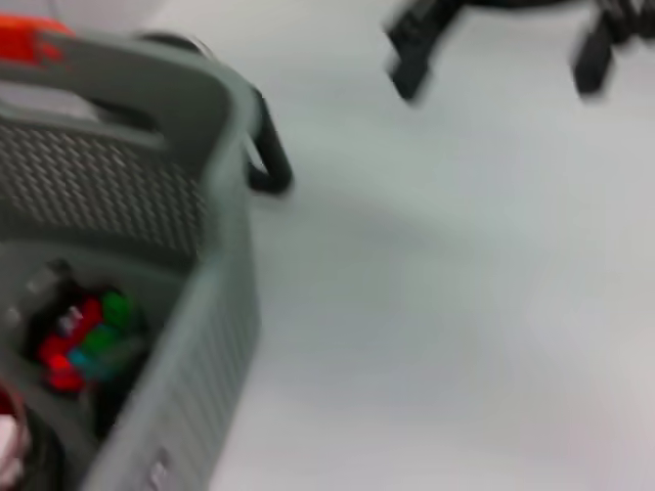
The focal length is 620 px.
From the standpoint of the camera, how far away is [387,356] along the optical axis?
1.326 ft

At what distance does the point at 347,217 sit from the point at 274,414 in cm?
16.3

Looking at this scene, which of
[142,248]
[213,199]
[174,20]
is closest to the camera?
[213,199]

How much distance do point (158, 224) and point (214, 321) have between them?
12.9 centimetres

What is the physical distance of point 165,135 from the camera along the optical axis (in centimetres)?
33.7

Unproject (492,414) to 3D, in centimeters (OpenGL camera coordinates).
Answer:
(10.4, -10.0, -38.0)

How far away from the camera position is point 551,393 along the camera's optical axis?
388 millimetres

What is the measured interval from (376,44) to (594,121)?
0.692 ft

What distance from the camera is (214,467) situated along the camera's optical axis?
1.155ft

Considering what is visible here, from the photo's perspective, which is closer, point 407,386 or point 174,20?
point 407,386

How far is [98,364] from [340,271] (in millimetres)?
174

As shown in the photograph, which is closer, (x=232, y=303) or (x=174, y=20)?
(x=232, y=303)

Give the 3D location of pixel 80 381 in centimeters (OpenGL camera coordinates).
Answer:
(-14.0, -7.7, -36.6)

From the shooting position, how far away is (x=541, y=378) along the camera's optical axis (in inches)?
15.49

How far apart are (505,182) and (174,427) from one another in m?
0.330

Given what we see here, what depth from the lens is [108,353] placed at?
1.153ft

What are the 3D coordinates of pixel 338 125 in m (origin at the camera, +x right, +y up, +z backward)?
(0.015, 0.107, -0.535)

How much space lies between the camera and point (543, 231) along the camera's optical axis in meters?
0.463

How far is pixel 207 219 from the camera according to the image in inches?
9.95

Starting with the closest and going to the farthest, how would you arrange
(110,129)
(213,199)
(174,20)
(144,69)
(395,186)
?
(213,199)
(144,69)
(110,129)
(395,186)
(174,20)

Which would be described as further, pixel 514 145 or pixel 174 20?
pixel 174 20

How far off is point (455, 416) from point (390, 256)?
0.409 ft

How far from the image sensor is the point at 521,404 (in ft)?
1.258
